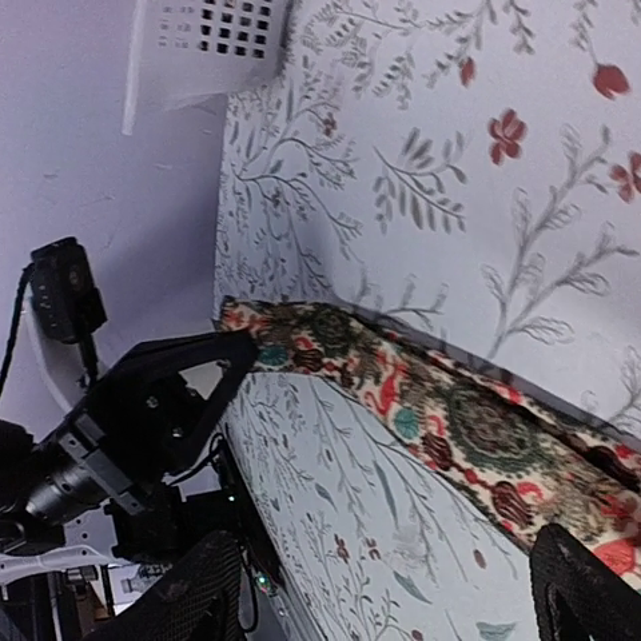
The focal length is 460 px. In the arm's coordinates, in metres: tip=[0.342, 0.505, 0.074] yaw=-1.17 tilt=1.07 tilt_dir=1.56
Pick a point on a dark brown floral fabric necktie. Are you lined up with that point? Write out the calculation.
Dark brown floral fabric necktie: at (532, 468)
Spot straight below the gripper: (529, 492)
Error right in the picture: about -0.001 m
Error up in the picture: about 0.007 m
Picture right, in the arm's axes = (cos(yaw), sin(yaw)) = (cos(-1.17), sin(-1.17)) = (0.390, -0.921)
Picture up, in the arm's axes = (-sin(yaw), cos(yaw)) = (0.921, 0.390)
Move = error right * picture right + error up * picture up = -0.001 * (0.390, -0.921) + 0.007 * (0.921, 0.390) = (0.006, 0.004) m
Goal = tip + move = (0.342, 0.505) + (0.006, 0.004) = (0.348, 0.509) m
Distance to move = sqrt(0.006^2 + 0.004^2) = 0.007 m
Lined up (within 0.02 m)? 0.007 < 0.02, so yes
